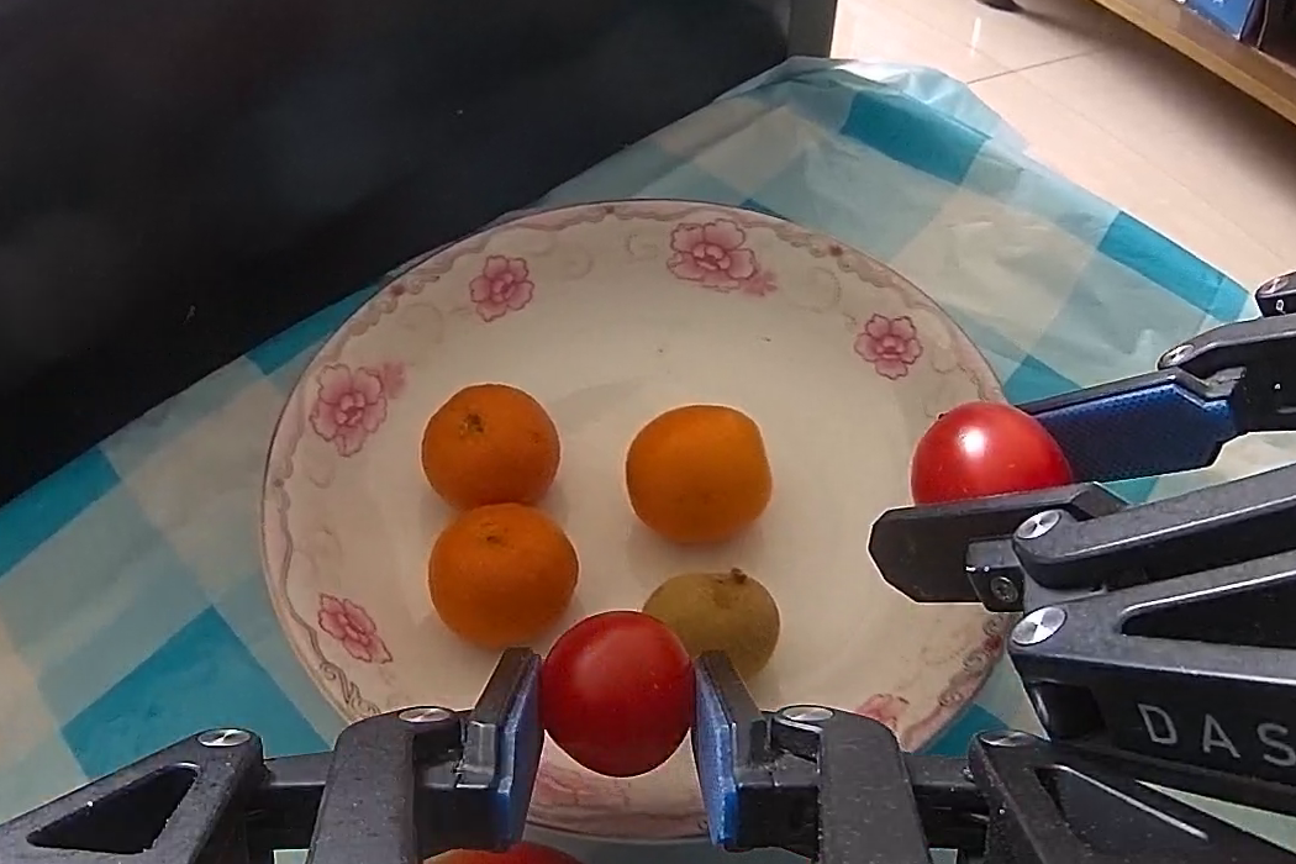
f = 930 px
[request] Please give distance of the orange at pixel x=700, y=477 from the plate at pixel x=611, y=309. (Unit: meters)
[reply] 0.076
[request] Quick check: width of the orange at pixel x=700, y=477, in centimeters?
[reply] 3.2
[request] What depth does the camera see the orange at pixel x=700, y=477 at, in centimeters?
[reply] 20.4
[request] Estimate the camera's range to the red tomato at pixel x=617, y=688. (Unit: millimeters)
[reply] 135
